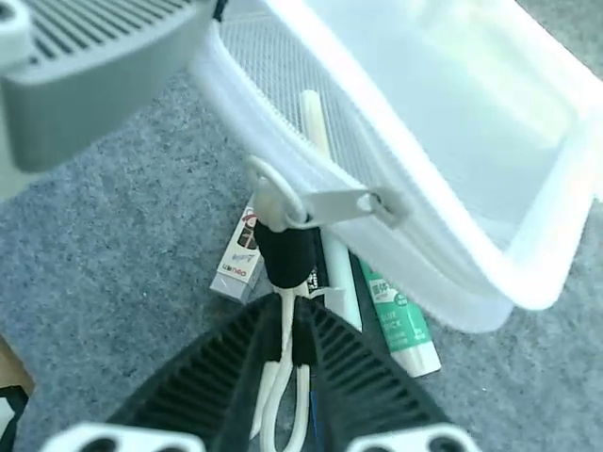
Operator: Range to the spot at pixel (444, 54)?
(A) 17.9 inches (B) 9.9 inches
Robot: (B)
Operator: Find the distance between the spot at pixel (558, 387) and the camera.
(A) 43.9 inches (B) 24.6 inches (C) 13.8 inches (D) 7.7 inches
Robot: (D)
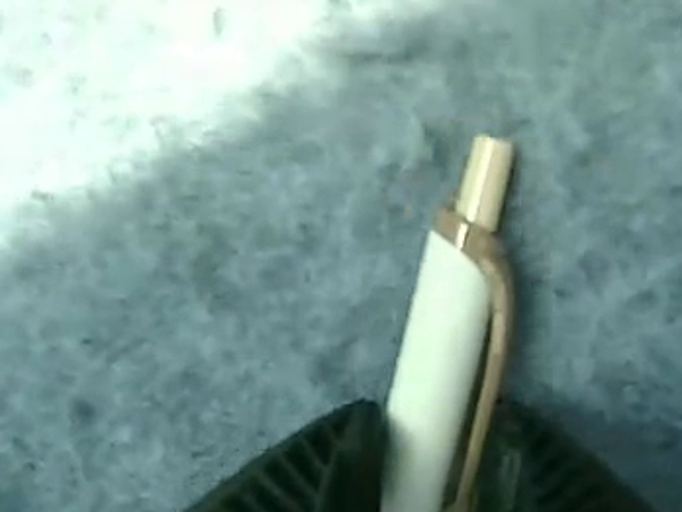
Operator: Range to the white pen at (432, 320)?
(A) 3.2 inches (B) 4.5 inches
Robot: (B)
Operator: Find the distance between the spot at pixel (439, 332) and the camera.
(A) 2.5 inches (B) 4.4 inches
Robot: (B)
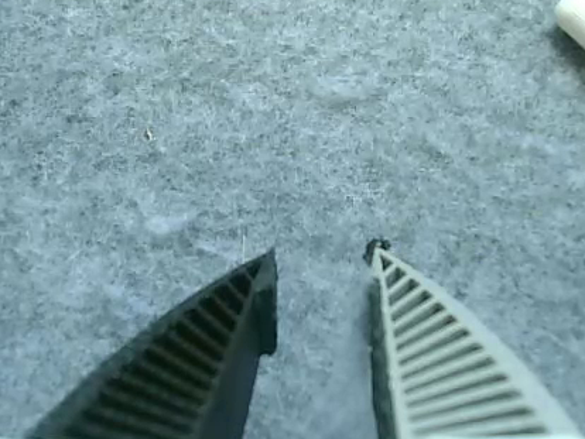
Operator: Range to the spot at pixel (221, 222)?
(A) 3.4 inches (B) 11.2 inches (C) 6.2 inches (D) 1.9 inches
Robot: (C)
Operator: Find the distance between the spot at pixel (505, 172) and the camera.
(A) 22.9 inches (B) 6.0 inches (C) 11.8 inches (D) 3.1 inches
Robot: (B)
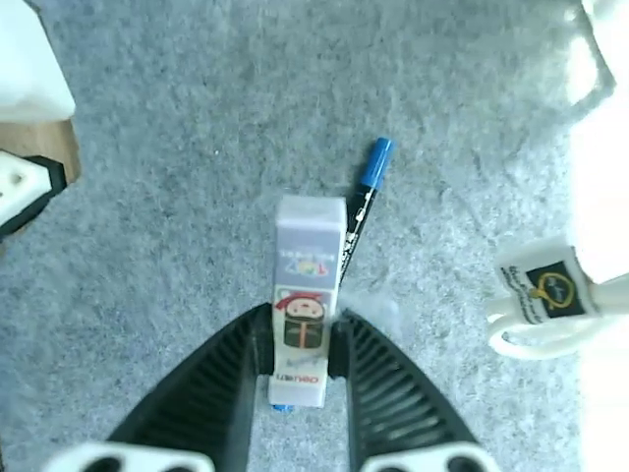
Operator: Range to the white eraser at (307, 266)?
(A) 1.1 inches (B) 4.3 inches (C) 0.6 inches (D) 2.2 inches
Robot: (B)
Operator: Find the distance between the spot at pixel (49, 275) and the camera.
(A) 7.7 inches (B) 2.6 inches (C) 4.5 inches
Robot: (A)
